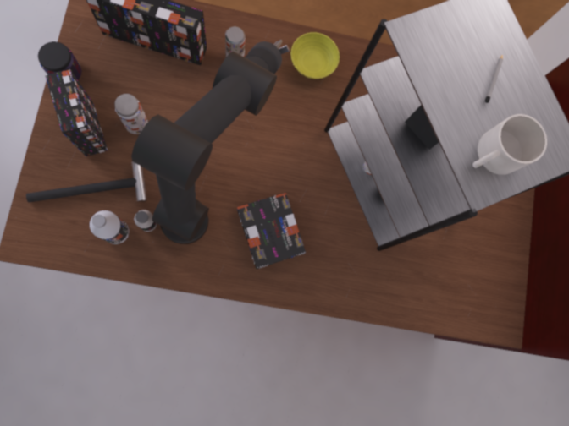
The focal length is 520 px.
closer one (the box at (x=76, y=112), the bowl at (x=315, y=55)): The box.
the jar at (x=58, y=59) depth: 4.5 feet.
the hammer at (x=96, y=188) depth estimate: 4.6 feet.
